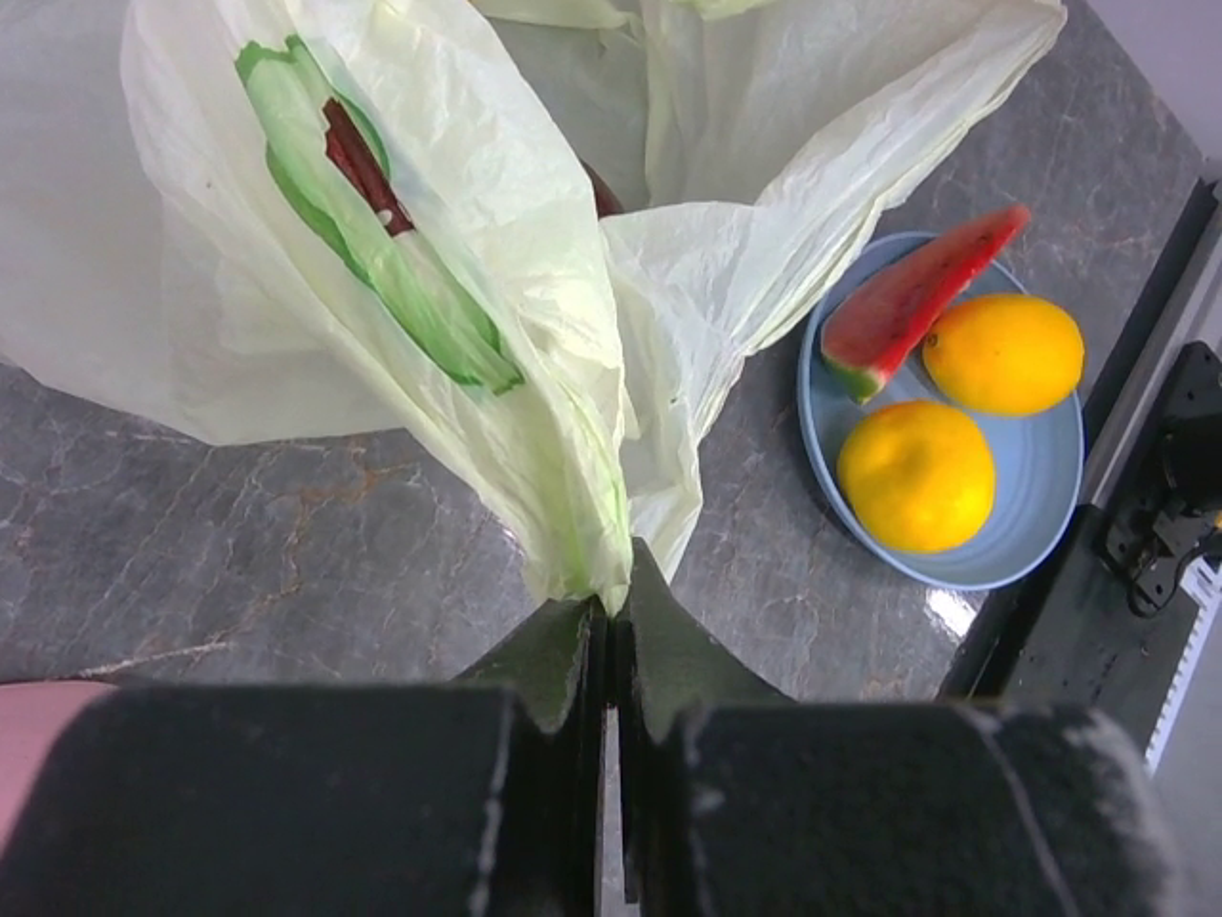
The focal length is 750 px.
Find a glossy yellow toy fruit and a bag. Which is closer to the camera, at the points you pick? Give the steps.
Glossy yellow toy fruit: pixel (913, 469), depth ≈ 34.2 cm
Bag: pixel (604, 383), depth ≈ 14.5 cm
Comparison: 14.5 < 34.2
Answer: bag
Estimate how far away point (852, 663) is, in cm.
38.7
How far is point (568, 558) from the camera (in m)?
0.12
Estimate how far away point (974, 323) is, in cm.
39.6
